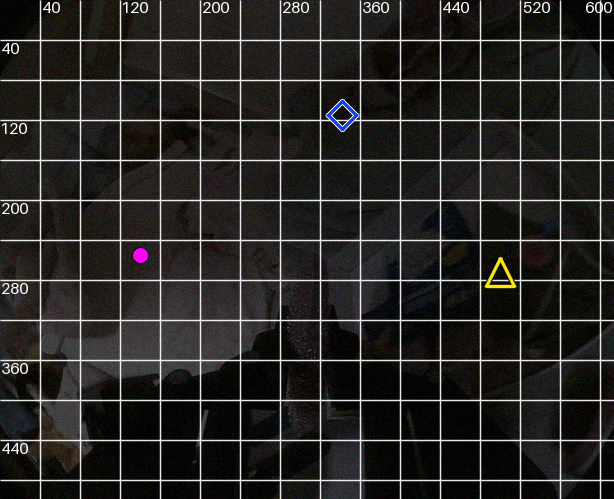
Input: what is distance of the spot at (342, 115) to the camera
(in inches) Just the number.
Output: 19.0
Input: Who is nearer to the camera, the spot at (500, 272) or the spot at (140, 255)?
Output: spot at (500, 272)
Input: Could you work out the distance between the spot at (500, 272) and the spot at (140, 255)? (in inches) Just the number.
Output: 34.3
